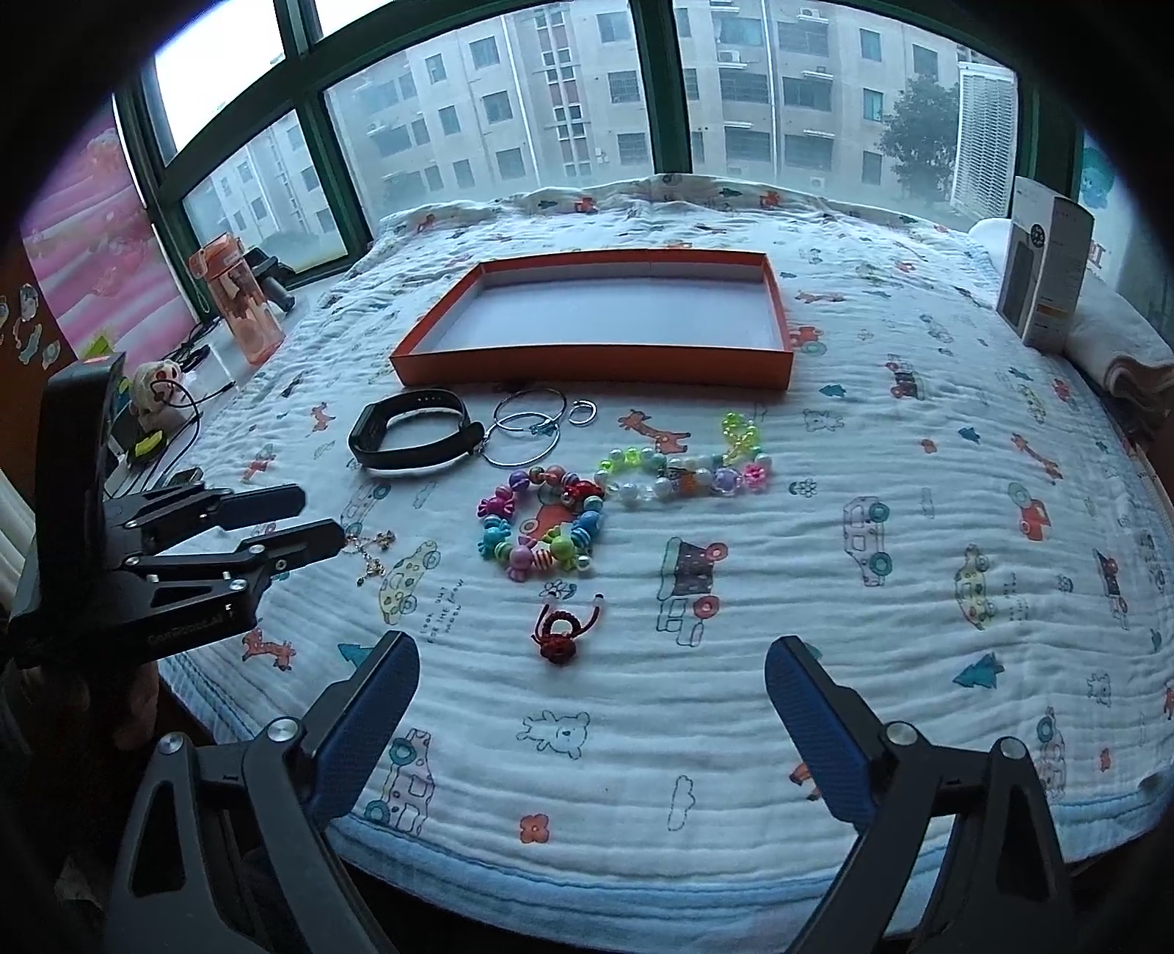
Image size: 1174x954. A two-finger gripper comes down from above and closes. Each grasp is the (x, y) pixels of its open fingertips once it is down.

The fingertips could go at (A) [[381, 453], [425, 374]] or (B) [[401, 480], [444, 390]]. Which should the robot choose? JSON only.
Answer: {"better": "B", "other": "blocked"}

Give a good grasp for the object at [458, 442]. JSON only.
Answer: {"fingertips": [[432, 430], [495, 402]]}

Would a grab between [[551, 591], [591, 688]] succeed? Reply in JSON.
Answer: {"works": true}

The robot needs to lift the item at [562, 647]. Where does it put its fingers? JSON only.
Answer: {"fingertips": [[551, 602], [581, 680]]}

